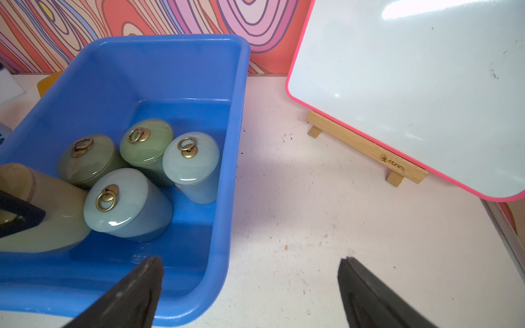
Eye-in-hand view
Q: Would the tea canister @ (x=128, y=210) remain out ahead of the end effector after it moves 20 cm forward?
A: no
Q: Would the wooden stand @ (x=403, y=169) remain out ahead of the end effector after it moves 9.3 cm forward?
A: yes
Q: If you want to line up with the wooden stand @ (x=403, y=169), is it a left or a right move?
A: right
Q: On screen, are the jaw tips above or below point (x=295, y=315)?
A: above
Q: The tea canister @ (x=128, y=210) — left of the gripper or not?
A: yes
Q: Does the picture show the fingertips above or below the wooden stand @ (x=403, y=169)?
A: below
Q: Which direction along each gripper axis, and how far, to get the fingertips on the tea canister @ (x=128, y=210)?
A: left 15.5 cm, then down 5.9 cm, then forward 11.3 cm
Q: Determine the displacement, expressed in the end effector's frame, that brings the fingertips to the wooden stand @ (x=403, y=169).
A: right 22.6 cm, then down 4.4 cm, then forward 18.7 cm
